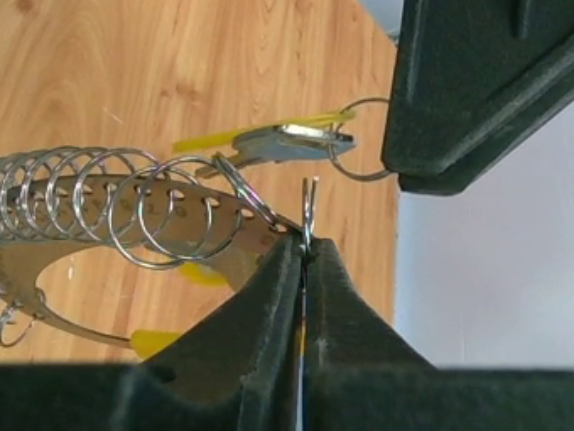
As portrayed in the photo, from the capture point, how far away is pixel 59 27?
19.89 inches

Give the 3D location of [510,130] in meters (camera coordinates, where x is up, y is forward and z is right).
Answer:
(0.017, 0.130, 0.045)

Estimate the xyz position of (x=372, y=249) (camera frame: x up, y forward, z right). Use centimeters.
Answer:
(-4.4, 86.8, 11.4)

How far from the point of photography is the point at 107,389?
0.034m

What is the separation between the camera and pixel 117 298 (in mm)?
519

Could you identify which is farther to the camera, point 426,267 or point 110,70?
point 426,267

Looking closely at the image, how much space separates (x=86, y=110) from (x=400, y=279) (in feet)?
1.779

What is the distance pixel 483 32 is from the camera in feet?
0.418

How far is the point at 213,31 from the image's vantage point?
2.155 ft

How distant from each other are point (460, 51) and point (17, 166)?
0.100 metres

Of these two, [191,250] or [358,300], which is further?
[191,250]

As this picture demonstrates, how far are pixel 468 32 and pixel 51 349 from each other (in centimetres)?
41.3

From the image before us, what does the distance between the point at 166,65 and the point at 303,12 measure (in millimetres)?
274

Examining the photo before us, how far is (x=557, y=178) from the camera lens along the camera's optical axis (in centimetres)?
84.7

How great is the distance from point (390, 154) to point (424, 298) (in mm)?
798

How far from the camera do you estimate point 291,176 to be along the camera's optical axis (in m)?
0.736

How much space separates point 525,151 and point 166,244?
2.726ft

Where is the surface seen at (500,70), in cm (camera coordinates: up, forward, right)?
(2.9, 12.5, 4.2)

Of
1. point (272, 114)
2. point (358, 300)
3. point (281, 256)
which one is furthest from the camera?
point (272, 114)

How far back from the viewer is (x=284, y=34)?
30.04 inches

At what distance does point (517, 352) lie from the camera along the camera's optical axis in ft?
2.620

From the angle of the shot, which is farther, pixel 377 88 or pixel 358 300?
pixel 377 88

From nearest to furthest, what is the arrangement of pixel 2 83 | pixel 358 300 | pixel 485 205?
pixel 358 300 → pixel 2 83 → pixel 485 205
